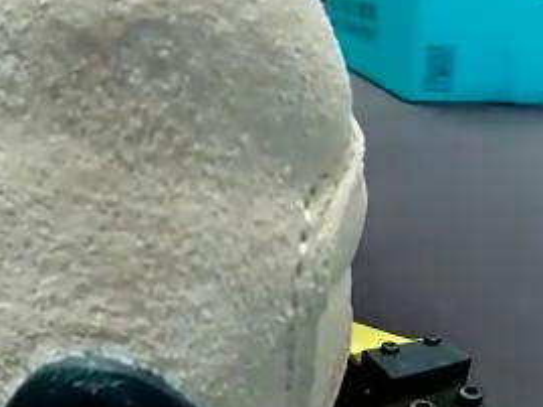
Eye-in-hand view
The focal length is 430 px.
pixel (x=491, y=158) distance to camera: 12 inches
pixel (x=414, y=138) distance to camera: 13 inches
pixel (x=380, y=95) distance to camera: 17 inches
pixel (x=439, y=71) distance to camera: 16 inches
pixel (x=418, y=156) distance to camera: 12 inches
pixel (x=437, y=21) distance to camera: 15 inches
